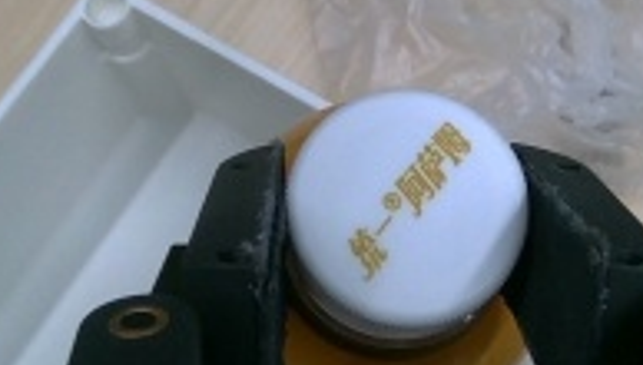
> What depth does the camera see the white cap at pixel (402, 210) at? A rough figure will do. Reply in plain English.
The white cap at pixel (402, 210) appears at a camera distance of 4 inches.
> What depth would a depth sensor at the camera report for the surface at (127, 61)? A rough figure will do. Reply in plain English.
The surface at (127, 61) sits 11 inches from the camera.
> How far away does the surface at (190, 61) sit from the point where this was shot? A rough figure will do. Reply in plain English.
The surface at (190, 61) sits 11 inches from the camera.
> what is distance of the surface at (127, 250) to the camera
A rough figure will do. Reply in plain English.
The depth of the surface at (127, 250) is 13 inches.
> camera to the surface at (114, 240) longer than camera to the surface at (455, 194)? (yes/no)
yes
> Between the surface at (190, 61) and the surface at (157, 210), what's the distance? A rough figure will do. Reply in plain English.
The 3D distance between the surface at (190, 61) and the surface at (157, 210) comes to 3 inches.
